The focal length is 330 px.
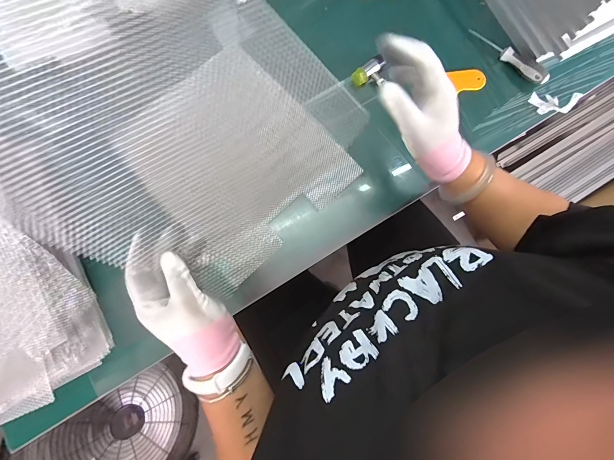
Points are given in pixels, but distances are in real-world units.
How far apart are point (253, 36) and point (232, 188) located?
260 millimetres

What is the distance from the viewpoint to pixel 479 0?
56.6 centimetres

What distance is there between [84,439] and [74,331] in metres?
0.638

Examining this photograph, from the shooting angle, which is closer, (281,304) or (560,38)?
(560,38)

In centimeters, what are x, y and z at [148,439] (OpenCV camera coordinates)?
(-42.2, 56.3, 95.5)

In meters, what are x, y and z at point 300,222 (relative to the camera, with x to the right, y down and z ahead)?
(-0.011, -0.018, 0.745)

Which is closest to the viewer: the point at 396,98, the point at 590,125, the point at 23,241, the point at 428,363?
the point at 428,363

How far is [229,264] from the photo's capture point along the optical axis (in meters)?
0.514

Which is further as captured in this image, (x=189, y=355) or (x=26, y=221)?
(x=26, y=221)

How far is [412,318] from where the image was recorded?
0.290 meters

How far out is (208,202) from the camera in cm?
53.1

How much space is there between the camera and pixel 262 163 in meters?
0.542

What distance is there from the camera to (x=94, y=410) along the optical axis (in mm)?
917

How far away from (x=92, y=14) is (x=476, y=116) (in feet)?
2.371

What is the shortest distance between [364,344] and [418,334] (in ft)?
0.161

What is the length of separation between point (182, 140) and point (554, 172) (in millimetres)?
937

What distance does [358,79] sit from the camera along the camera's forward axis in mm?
536

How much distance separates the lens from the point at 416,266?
12.94 inches

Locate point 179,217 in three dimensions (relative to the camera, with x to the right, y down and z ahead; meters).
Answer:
(-0.194, -0.022, 0.519)

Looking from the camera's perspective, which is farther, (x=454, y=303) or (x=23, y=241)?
(x=23, y=241)

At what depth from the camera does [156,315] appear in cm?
33.4

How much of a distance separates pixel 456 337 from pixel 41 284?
0.484 m

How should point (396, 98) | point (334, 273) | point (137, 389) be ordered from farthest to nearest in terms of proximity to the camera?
point (334, 273) > point (137, 389) > point (396, 98)
